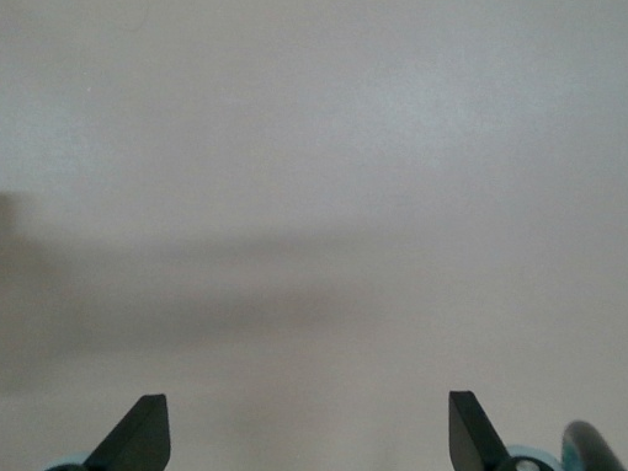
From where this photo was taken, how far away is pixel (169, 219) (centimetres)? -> 65
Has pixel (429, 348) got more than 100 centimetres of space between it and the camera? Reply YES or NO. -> NO
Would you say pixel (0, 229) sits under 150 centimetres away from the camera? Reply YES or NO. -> YES
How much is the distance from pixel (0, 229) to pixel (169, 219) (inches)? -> 9
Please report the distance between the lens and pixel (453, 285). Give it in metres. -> 0.62
